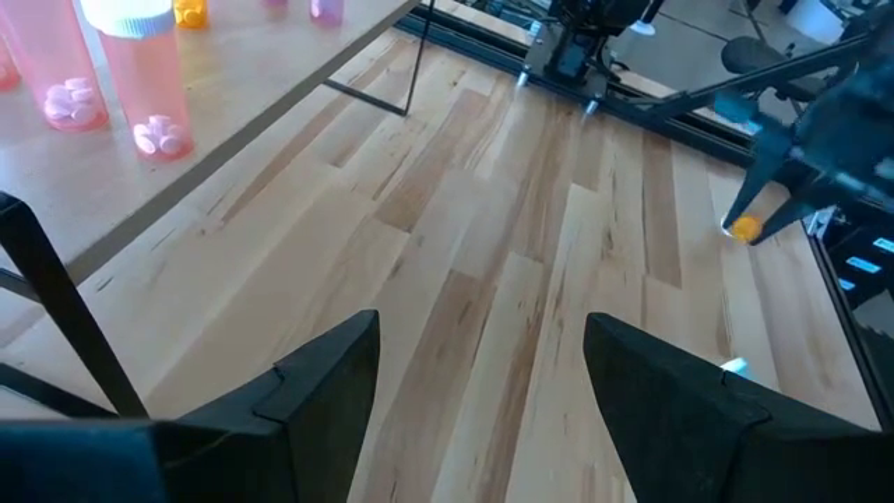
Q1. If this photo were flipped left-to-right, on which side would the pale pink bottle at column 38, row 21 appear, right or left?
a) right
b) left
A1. a

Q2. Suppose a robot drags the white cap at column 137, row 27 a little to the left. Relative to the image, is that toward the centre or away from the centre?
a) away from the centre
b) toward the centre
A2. a

